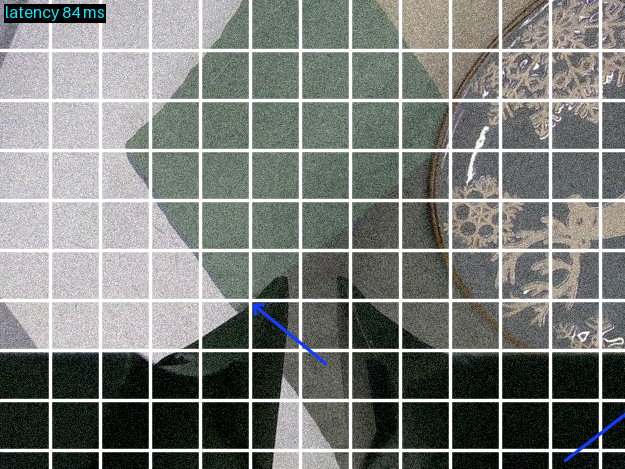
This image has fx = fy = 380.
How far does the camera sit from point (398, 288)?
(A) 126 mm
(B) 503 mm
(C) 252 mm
C
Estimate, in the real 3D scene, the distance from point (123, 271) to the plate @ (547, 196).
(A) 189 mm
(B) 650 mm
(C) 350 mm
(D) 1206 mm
C
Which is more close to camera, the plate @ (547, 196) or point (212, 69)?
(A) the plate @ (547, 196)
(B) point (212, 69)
A
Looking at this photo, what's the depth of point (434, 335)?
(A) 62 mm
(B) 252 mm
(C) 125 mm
B
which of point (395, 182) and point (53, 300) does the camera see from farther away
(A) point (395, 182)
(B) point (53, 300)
B
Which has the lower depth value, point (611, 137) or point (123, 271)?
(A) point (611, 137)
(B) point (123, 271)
A
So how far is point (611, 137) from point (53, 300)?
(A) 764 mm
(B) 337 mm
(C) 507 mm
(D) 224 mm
C
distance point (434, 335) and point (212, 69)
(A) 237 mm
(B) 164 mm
A
